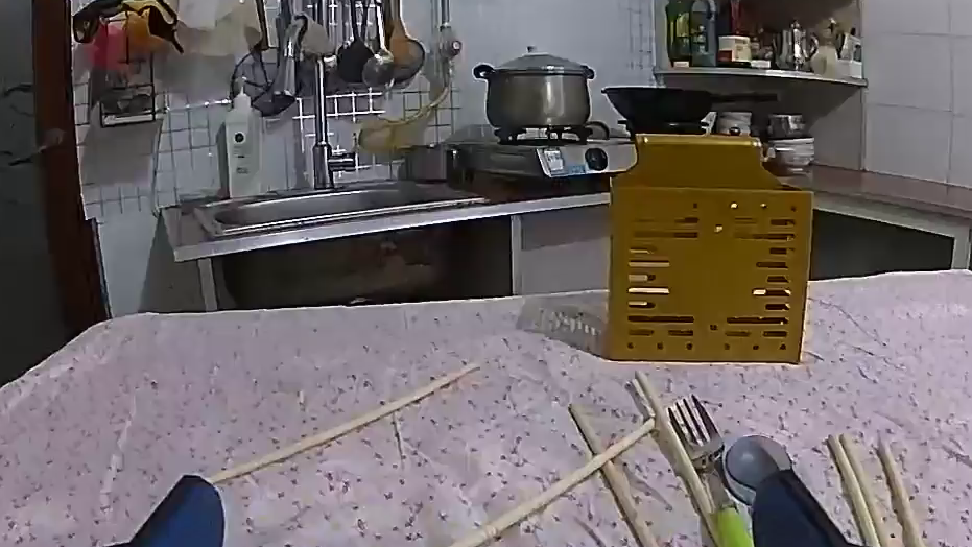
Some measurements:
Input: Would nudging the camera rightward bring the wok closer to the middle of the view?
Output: Yes
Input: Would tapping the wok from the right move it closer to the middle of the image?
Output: Yes
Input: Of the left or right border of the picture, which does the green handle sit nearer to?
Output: Right
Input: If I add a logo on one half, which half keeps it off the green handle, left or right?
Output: Left
